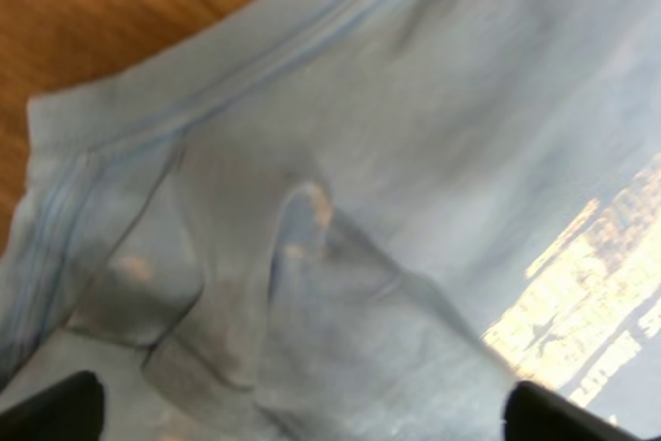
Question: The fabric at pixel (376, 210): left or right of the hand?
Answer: I'd say right.

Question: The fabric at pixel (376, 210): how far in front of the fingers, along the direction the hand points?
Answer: 7.5 centimeters along the approach axis.

